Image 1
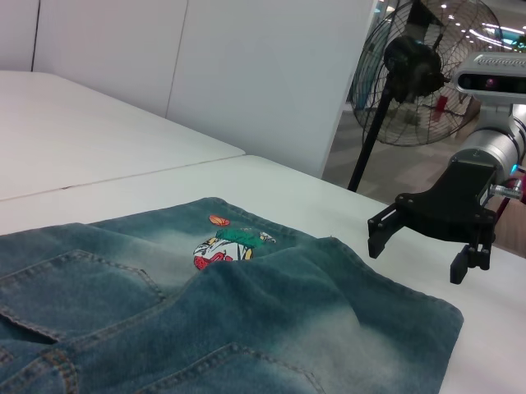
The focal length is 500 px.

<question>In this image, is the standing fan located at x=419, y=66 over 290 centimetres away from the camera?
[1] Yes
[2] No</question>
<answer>2</answer>
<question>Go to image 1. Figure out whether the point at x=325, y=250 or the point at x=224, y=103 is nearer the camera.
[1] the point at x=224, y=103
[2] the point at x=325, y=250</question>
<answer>2</answer>
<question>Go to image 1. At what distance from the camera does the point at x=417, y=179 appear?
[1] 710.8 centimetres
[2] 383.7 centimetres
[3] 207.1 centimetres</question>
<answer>2</answer>
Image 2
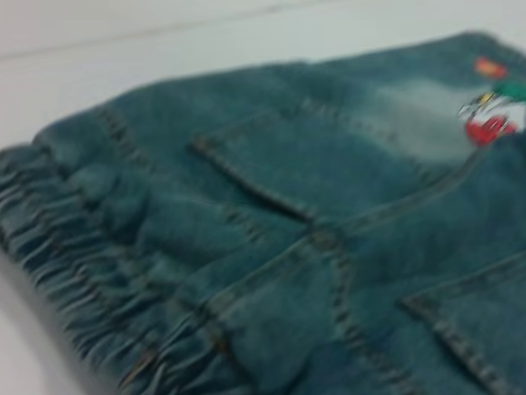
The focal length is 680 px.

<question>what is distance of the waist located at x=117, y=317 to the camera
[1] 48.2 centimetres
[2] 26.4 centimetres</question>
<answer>2</answer>
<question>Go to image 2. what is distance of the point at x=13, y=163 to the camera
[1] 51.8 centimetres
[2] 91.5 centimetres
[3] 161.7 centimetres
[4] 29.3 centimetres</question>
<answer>4</answer>
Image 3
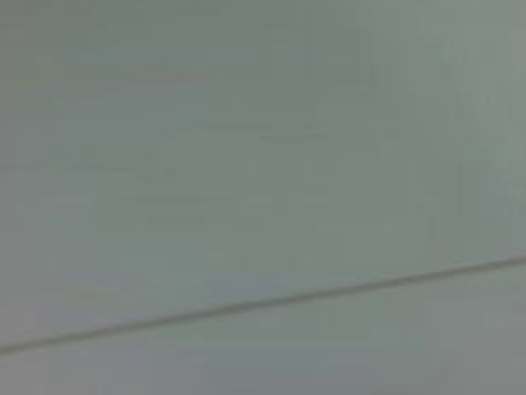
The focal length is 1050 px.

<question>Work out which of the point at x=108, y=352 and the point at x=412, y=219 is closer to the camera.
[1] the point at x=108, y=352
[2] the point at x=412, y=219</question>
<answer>1</answer>
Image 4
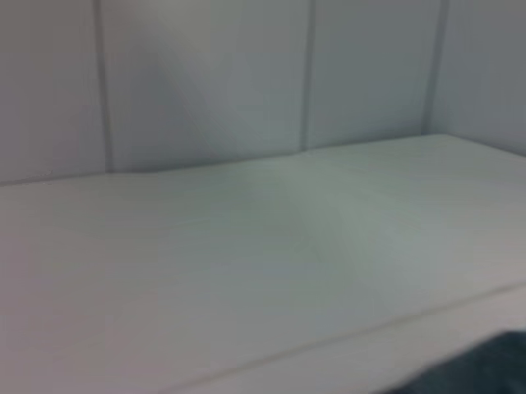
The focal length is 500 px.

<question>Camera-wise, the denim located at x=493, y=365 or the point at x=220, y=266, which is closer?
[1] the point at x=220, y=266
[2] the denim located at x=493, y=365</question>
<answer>2</answer>
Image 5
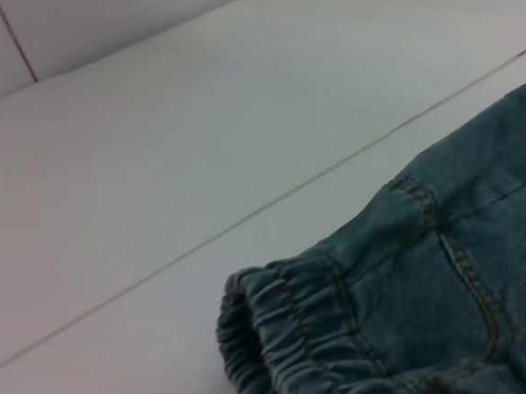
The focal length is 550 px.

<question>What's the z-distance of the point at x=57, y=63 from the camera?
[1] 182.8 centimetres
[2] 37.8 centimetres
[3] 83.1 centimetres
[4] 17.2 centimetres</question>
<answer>3</answer>
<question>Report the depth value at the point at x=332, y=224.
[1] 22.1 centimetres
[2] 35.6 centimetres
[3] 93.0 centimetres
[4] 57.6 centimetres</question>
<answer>2</answer>
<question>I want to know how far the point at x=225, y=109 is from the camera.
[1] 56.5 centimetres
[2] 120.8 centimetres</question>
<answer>1</answer>
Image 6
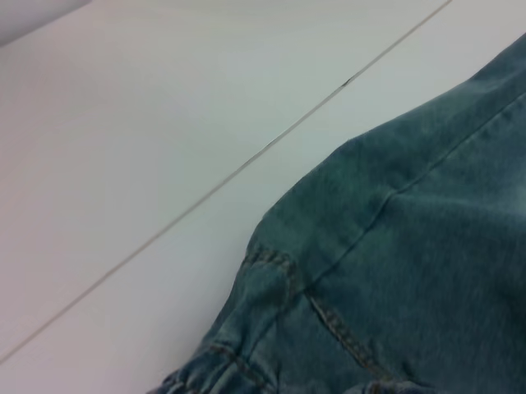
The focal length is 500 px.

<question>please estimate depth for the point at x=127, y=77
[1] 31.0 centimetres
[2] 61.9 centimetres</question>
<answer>2</answer>
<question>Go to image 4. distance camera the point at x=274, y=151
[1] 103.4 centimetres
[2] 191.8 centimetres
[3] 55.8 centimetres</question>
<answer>1</answer>
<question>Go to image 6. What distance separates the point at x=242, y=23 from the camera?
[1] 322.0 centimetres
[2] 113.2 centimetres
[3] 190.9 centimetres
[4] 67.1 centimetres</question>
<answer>4</answer>
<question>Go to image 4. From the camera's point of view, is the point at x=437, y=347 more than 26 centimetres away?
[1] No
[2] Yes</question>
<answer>2</answer>
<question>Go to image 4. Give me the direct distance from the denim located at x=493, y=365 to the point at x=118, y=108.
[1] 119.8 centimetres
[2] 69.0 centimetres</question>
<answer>2</answer>
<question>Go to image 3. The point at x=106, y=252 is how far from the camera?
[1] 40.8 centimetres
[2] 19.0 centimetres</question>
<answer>1</answer>
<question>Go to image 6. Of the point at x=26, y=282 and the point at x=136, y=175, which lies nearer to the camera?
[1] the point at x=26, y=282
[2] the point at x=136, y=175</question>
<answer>1</answer>
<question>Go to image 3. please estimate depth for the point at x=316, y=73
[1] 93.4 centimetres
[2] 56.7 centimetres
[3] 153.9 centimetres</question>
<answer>2</answer>
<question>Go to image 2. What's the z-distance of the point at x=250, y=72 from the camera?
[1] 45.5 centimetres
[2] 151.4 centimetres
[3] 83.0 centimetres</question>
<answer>1</answer>
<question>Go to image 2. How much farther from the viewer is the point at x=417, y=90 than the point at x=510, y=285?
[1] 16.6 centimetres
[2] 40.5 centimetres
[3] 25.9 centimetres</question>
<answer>1</answer>
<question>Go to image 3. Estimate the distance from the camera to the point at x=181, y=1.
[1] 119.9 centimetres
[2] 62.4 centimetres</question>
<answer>2</answer>
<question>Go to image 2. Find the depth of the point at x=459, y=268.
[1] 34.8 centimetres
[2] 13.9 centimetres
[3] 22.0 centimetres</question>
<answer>1</answer>
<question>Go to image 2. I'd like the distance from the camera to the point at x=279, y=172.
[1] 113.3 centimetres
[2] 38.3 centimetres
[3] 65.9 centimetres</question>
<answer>2</answer>
